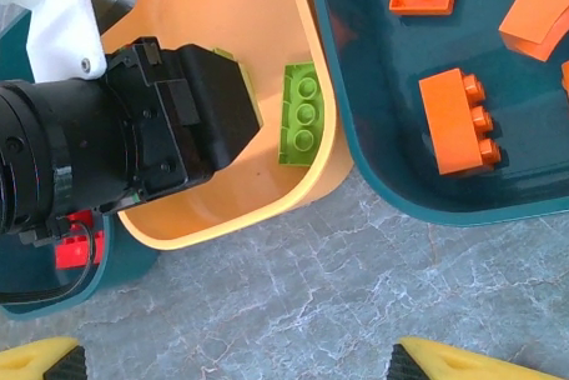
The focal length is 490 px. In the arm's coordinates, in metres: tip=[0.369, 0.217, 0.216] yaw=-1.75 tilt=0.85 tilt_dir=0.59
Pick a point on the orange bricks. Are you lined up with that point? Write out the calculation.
Orange bricks: pixel (452, 120)
Going straight down, the gripper lands at: (475, 279)
Gap right in the image ≈ 0.001 m
Gap up in the image ≈ 0.075 m
Image right, in the arm's axes = (cos(yaw), sin(yaw)) = (cos(-1.75), sin(-1.75)) = (-0.178, -0.984)
Image up, in the arm's axes = (-sin(yaw), cos(yaw)) = (0.984, -0.178)
Move = gap right * image right + gap up * image up = 0.001 * (-0.178, -0.984) + 0.075 * (0.984, -0.178) = (0.074, -0.014) m
Goal = tip + move = (0.369, 0.217) + (0.074, -0.014) = (0.443, 0.203) m
Length of the move = sqrt(0.074^2 + (-0.014)^2) = 0.075 m
Lined up (within 0.02 m)? 0.075 >= 0.02, so no
